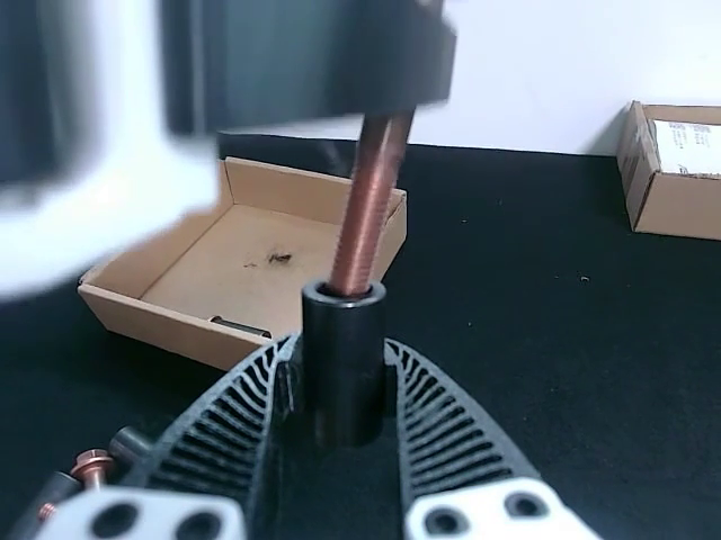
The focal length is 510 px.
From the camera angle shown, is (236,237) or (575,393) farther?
(236,237)

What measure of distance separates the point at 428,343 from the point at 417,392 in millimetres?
203

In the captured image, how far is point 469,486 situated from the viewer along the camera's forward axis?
84 mm

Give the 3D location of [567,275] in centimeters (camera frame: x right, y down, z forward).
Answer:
(13.3, 0.3, 34.9)

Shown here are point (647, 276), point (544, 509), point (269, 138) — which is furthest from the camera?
point (269, 138)

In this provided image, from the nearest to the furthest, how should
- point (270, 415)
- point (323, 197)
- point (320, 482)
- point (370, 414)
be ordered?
1. point (270, 415)
2. point (370, 414)
3. point (320, 482)
4. point (323, 197)

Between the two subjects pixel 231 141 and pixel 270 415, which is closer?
pixel 270 415

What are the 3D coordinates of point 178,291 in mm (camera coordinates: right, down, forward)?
(-135, 15, 353)

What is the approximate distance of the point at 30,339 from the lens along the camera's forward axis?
32.8 cm

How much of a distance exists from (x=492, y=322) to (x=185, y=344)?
187 millimetres

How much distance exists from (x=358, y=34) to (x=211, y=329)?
0.731 feet

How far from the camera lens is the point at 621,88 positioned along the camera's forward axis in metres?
0.421

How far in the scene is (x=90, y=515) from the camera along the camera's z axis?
7.2 cm

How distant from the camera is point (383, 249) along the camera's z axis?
0.342m

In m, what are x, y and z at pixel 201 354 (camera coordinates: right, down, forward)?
(-0.100, 0.050, 0.298)

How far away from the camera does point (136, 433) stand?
265 mm

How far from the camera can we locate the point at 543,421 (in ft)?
0.878

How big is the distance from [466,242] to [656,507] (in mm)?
205

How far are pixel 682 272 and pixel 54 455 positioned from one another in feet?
1.298

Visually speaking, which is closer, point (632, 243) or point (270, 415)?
point (270, 415)

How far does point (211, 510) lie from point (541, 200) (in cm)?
38.8

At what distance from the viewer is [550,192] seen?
0.423 m

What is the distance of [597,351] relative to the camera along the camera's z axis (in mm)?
300
